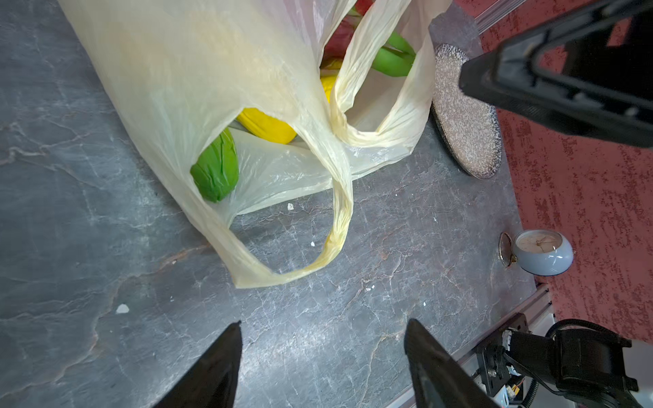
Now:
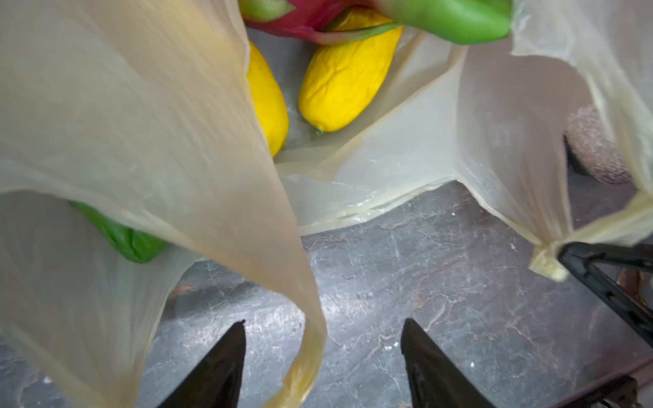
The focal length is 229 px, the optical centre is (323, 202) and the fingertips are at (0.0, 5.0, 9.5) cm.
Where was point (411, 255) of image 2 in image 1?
[374, 221]
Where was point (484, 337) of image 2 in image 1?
[428, 283]
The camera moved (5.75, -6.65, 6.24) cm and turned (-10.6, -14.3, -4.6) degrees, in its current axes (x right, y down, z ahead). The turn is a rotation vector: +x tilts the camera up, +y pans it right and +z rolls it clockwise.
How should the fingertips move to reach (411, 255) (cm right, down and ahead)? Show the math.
Match in image 1: (374, 221)
Lens distortion: small
Without the rotation = (374, 221) rotated by (10.6, 14.3, 4.6) degrees = (439, 185)
Disparity in y = 185 - 255 = -70 px
Pixels from centre = 185 - 202 = -17 px
Depth = (focal length * move down - pixels from centre * move ahead) / disparity = (229 * (-6.65) - (-17) * 6.24) / (-70) = (-1522.85 - (-106.08)) / (-70) = -1416.77 / (-70) = 20.2 cm
Right of the camera ≈ 7.7 cm
Down from the camera ≈ 4.4 cm
Offset = (right, down, depth) - fingertips = (7.7, 4.4, 20.2) - (0.0, 5.0, 9.5) = (7.7, -0.6, 10.7) cm
Between the fingers? no
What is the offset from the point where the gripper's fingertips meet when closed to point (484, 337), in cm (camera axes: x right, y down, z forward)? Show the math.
Match in image 1: (428, 283)
Lens distortion: small
Without the rotation = (428, 283) rotated by (10.6, 14.3, 4.6) degrees = (493, 258)
Disparity in y = 258 - 337 = -79 px
Pixels from centre = 258 - 202 = 56 px
Depth = (focal length * move down - pixels from centre * move ahead) / disparity = (229 * (-6.65) - 56 * 6.24) / (-79) = (-1522.85 - 349.44) / (-79) = -1872.29 / (-79) = 23.7 cm
Right of the camera ≈ 16.7 cm
Down from the camera ≈ 13.2 cm
Offset = (right, down, depth) - fingertips = (16.7, 13.2, 23.7) - (0.0, 5.0, 9.5) = (16.7, 8.2, 14.2) cm
Between the fingers? no
